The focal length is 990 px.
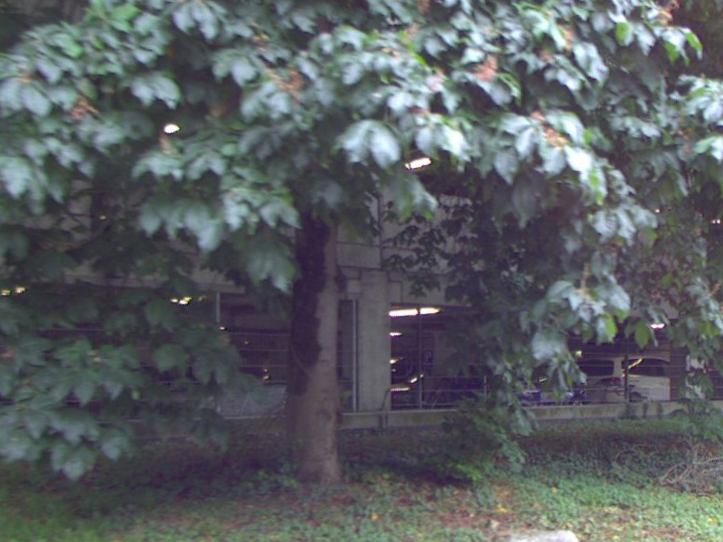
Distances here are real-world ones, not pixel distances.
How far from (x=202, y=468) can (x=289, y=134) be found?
15.0 feet

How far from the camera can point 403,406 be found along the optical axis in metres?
14.3

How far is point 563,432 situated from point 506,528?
6957 millimetres

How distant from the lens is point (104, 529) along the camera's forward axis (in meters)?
6.21

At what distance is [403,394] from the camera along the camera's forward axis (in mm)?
14385

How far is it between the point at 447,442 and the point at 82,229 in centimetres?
429

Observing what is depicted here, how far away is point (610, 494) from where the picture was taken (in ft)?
28.3

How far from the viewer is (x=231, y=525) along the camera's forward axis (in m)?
6.59

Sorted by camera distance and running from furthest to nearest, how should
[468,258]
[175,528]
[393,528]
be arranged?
[468,258] → [393,528] → [175,528]

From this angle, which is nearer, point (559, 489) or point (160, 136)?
point (160, 136)

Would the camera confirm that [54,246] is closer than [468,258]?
Yes

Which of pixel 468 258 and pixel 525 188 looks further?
pixel 468 258

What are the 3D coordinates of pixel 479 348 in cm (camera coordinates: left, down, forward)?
(-89, 56, 728)

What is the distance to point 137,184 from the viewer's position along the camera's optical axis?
544 cm

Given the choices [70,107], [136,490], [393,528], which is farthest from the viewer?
[136,490]

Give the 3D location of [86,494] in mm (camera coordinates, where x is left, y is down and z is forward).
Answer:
(1977, 1554, 7091)

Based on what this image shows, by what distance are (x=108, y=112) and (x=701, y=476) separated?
24.7ft

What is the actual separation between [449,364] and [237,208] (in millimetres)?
3171

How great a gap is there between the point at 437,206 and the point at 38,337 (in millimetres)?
2644

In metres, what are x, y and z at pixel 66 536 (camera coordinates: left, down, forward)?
(1.77, 1.54, 5.90)

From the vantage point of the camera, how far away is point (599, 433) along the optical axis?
539 inches

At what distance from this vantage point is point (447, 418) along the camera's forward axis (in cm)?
904

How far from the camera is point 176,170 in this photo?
473 centimetres
